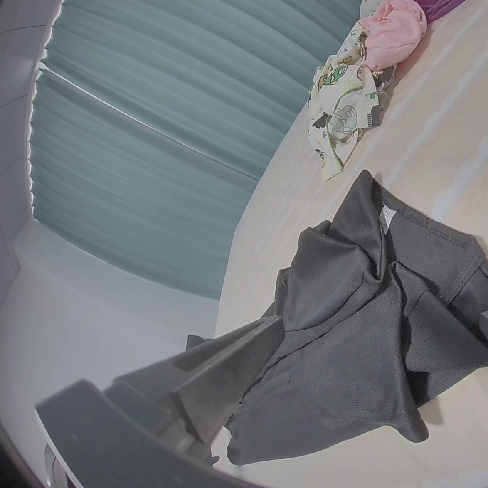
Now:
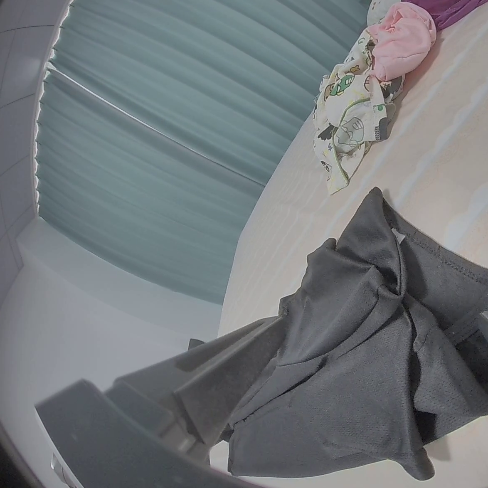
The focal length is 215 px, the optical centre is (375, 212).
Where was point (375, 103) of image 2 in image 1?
[367, 92]
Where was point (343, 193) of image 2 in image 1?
[337, 178]
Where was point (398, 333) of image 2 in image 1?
[389, 300]
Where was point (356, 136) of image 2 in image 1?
[350, 123]
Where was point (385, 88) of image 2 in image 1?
[377, 77]
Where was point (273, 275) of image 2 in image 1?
[270, 262]
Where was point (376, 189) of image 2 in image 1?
[366, 172]
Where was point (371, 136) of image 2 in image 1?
[364, 124]
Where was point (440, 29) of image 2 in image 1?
[430, 21]
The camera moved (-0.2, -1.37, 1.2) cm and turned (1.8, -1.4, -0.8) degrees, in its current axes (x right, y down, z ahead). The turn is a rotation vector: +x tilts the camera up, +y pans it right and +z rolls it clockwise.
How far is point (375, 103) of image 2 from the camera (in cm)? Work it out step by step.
Same point in image 1: (367, 92)
Lens distortion: too large to triangulate
Estimated depth: about 26.6 cm
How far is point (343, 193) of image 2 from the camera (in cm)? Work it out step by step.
Same point in image 1: (337, 178)
Lens distortion: small
With the camera's turn undone = (337, 178) rotated by (-1.8, 1.4, 0.8) degrees = (343, 185)
Disparity in y = 185 - 193 = -8 px, too small to triangulate
Estimated depth: about 30.9 cm
